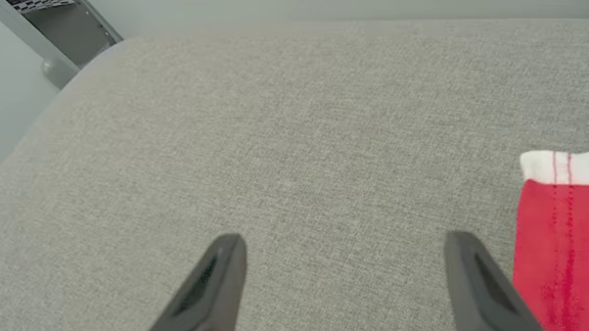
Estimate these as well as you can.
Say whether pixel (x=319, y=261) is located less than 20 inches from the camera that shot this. yes
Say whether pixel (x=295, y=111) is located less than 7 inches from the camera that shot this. no
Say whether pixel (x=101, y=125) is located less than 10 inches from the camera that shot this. no
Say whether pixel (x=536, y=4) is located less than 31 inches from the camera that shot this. yes
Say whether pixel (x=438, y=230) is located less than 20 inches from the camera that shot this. yes
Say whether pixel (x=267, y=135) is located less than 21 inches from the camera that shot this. yes
